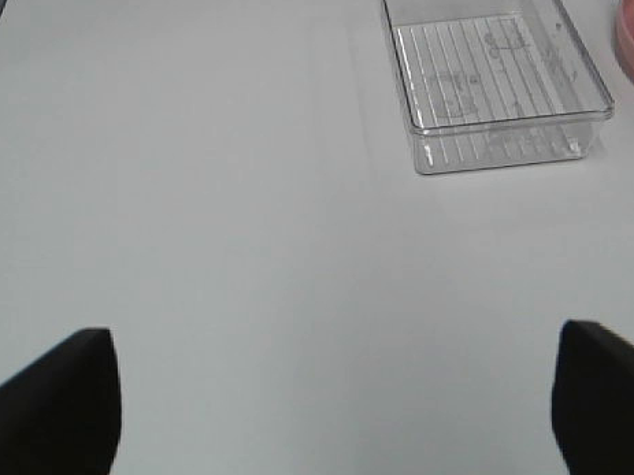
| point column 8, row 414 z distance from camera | 90mm |
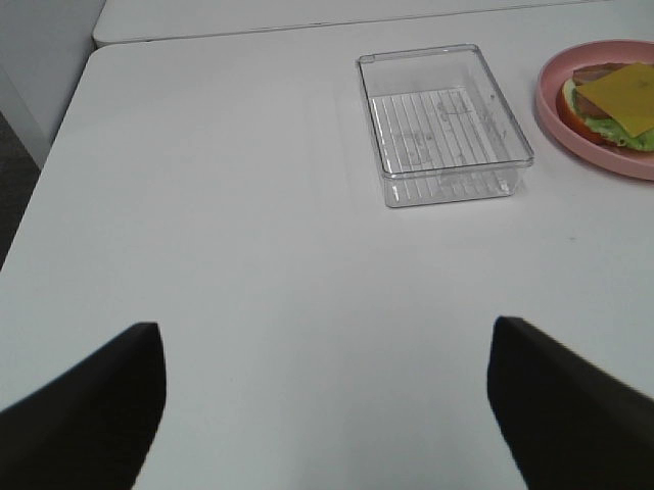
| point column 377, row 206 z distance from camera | 477mm |
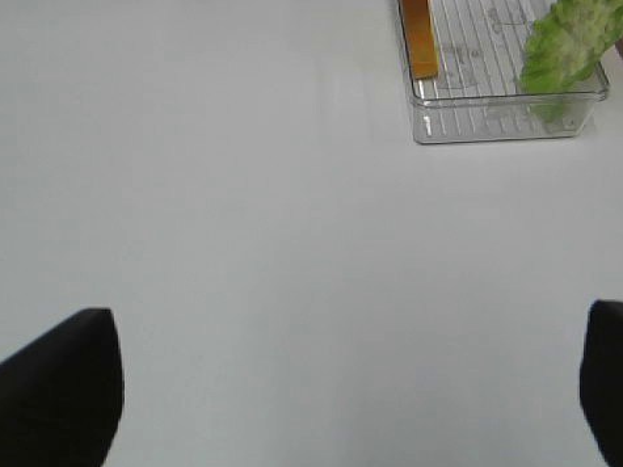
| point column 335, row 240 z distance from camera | 419mm |
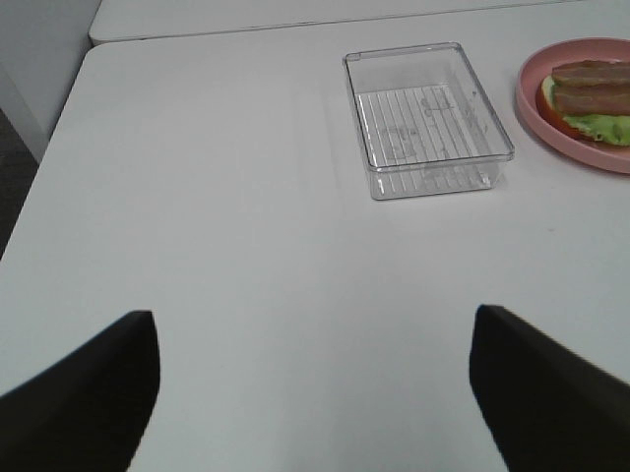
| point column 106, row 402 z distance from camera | 93mm |
